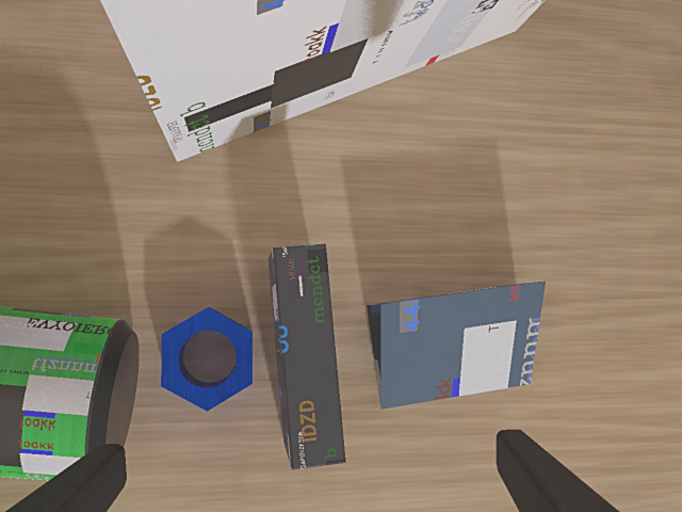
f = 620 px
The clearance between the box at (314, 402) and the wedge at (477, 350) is 20 millimetres.
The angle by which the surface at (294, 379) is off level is 0 degrees.
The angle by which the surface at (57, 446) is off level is 26 degrees.
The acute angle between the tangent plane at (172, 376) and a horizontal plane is 0 degrees.
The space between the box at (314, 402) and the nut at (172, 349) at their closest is 8 millimetres.
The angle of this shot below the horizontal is 80 degrees.
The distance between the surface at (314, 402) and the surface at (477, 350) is 77 millimetres.
